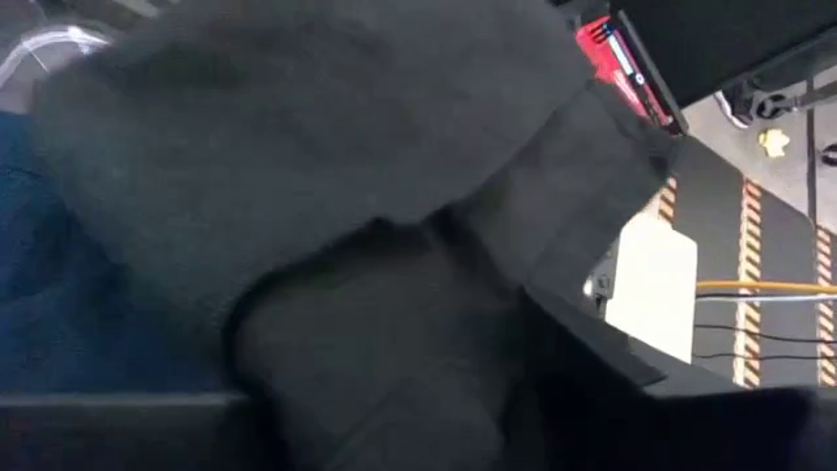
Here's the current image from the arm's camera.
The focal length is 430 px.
(1) Say whether the cloth located at column 366, row 196 is less than 3 in from the pincer tips. Return a boolean.
Solution: true
